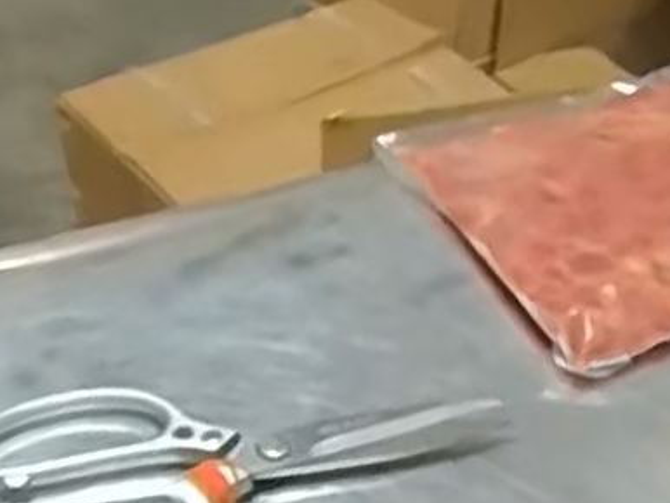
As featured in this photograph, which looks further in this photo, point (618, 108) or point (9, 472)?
point (618, 108)

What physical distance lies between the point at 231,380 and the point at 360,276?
9.0 centimetres

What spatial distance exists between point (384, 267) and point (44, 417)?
184 millimetres

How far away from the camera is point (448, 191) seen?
0.644m

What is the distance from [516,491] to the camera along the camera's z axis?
0.511 m

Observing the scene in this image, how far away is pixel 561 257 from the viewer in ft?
1.940

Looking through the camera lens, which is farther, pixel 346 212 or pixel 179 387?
pixel 346 212

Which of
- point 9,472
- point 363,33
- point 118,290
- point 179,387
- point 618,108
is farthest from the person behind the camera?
point 363,33

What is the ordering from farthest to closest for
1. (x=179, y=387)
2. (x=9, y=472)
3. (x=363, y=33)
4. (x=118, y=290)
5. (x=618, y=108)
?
1. (x=363, y=33)
2. (x=618, y=108)
3. (x=118, y=290)
4. (x=179, y=387)
5. (x=9, y=472)

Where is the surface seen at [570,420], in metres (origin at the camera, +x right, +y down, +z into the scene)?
(0.107, 0.077, 0.548)

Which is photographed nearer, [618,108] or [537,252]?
[537,252]

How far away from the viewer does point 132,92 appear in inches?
60.59

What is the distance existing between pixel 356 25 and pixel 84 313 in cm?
108.1

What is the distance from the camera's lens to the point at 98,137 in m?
1.493

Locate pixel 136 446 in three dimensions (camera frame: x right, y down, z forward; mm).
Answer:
(-82, 81, 508)

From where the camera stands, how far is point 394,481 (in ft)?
1.692

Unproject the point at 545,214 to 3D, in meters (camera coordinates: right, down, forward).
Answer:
(0.107, -0.019, 0.613)

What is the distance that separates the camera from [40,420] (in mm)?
519

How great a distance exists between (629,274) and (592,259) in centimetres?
1.9

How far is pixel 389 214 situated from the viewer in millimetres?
640

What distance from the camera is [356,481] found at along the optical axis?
513 mm

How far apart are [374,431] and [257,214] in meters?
0.179

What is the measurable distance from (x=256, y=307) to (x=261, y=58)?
101.7 centimetres
